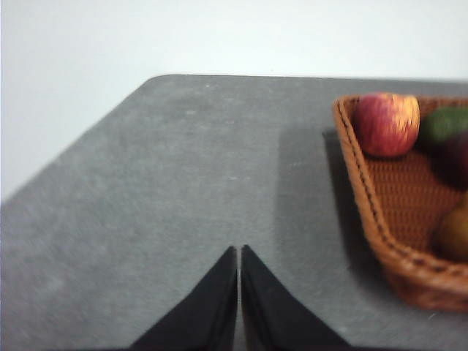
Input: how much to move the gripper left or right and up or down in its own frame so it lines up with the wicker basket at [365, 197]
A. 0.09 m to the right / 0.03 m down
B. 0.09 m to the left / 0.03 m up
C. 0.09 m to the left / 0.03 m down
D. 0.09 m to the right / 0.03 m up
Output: A
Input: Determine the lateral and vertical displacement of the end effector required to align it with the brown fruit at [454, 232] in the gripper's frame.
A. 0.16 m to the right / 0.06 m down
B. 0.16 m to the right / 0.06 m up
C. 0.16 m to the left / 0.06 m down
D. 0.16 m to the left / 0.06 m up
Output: A
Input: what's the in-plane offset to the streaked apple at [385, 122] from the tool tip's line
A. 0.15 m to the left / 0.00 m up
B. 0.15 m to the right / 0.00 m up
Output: B
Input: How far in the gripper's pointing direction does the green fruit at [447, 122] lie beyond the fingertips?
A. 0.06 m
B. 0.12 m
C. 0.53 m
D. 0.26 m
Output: D
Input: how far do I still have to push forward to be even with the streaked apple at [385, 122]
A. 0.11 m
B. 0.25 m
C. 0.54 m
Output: B
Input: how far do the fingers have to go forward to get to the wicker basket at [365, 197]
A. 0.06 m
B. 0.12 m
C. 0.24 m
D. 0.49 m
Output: B
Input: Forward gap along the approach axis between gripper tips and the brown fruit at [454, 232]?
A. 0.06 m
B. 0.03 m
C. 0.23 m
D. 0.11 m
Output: D
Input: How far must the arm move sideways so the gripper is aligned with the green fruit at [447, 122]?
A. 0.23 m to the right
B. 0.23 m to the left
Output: A
